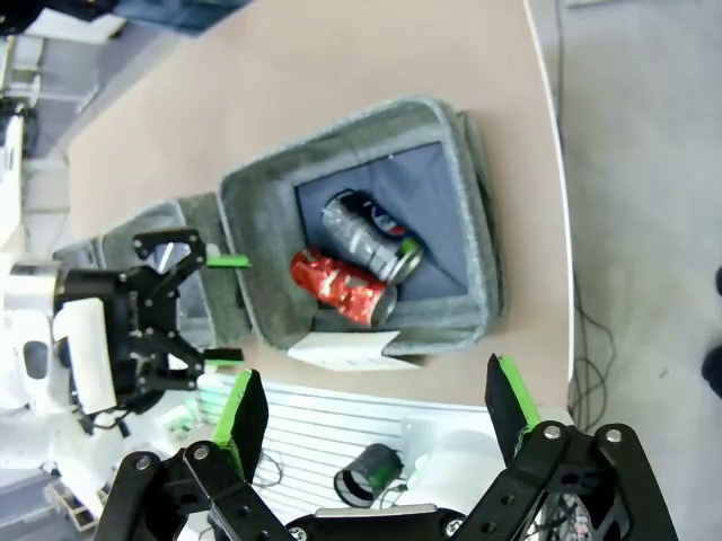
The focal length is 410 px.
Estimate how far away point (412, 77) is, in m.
0.426
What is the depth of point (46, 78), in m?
3.085
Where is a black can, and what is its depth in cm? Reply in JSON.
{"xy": [377, 241], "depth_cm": 42.3}
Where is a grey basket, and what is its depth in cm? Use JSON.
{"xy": [256, 197], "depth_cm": 49.9}
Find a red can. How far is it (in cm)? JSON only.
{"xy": [340, 284], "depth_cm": 45.2}
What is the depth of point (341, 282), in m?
0.451
